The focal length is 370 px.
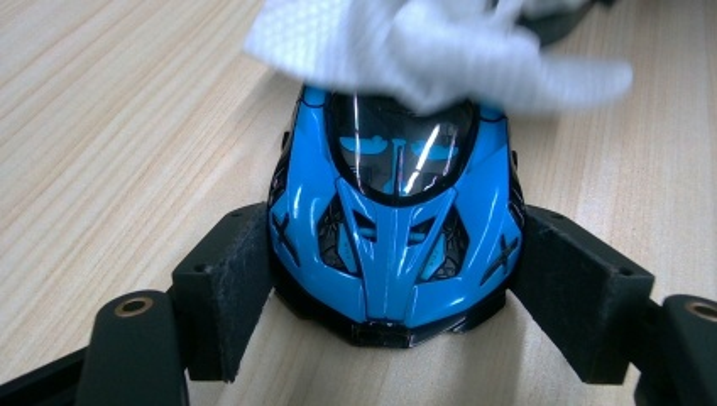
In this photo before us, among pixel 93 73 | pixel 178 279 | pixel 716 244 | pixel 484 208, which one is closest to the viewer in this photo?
pixel 178 279

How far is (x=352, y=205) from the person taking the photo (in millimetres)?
88

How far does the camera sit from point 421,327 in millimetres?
82

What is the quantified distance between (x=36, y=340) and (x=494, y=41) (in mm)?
151

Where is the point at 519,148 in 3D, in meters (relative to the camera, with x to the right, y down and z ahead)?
(0.058, -0.020, 0.132)

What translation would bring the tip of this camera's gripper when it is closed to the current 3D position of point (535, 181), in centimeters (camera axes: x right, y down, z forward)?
(5.1, -1.5, 1.2)

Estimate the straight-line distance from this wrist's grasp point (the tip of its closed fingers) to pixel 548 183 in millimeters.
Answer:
59

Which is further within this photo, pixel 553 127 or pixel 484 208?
pixel 553 127

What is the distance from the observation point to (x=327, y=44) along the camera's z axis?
3.89 inches

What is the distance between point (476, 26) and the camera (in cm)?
9.8

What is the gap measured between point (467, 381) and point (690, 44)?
0.171m

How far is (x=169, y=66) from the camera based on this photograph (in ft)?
0.507

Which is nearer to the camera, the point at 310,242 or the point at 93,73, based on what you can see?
the point at 310,242

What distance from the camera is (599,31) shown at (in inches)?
6.32

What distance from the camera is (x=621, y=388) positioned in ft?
0.272

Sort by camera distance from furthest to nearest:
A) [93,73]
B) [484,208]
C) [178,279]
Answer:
[93,73]
[484,208]
[178,279]

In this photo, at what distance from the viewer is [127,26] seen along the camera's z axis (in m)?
0.167

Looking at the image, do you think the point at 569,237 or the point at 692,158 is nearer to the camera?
the point at 569,237

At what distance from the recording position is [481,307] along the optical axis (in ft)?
0.280

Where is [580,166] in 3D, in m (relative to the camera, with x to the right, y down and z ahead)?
(0.078, -0.013, 0.128)

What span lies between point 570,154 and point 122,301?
0.139 metres

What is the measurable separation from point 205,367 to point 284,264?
0.028 meters

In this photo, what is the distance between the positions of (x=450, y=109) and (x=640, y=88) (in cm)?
10.3

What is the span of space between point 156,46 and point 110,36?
24 millimetres

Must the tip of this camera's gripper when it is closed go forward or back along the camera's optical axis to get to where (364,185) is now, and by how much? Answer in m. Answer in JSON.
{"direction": "back", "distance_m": 0.023}

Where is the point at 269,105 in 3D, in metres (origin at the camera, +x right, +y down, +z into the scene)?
(-0.035, -0.038, 0.144)

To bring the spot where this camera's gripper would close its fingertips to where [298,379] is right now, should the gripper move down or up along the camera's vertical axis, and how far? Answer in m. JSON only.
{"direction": "down", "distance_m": 0.040}
